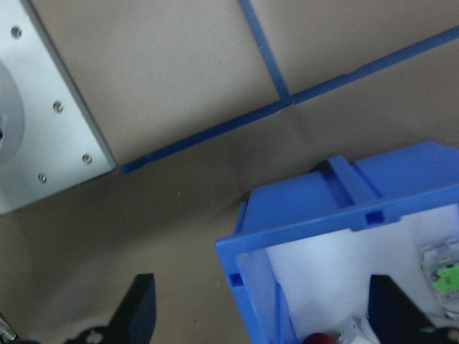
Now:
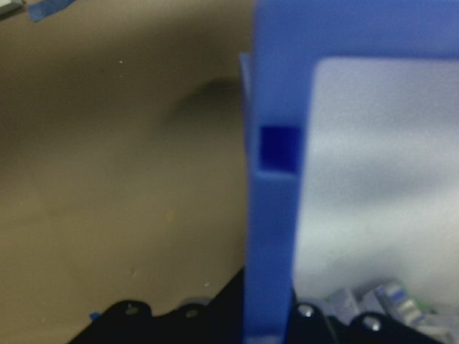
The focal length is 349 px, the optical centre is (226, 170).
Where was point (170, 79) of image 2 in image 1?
[209, 201]
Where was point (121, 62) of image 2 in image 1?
[178, 194]
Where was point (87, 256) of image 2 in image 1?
[164, 314]
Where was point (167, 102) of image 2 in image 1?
[209, 215]
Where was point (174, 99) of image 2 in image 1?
[213, 213]
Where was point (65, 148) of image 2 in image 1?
[146, 247]
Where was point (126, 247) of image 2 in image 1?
[190, 307]
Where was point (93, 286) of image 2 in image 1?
[169, 334]
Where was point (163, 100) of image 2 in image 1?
[206, 214]
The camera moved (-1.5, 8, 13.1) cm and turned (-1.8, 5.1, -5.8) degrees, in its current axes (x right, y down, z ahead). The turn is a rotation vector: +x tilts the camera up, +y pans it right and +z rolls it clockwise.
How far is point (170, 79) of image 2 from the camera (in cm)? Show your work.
Same point in image 1: (209, 201)
Lens distortion: small
Without the rotation = (209, 201) rotated by (1.8, -5.1, 5.8) degrees = (175, 187)
Disparity in y = 187 − 79 = 108 px
Pixels from centre = 187 − 170 = 17 px
Depth = (focal length × move down − pixels from centre × move ahead) / disparity = (349 × 8 − 17 × 13.1) / 108 = (2792 − 222.7) / 108 = 2569.3 / 108 = 23.8 cm
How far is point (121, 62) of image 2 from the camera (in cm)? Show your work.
Same point in image 1: (178, 194)
Lens distortion: small
Without the rotation = (178, 194) rotated by (1.8, -5.1, 5.8) degrees = (144, 177)
Disparity in y = 177 − 62 = 115 px
Pixels from centre = 177 − 170 = 7 px
Depth = (focal length × move down − pixels from centre × move ahead) / disparity = (349 × 8 − 7 × 13.1) / 115 = (2792 − 91.7) / 115 = 2700.3 / 115 = 23.5 cm
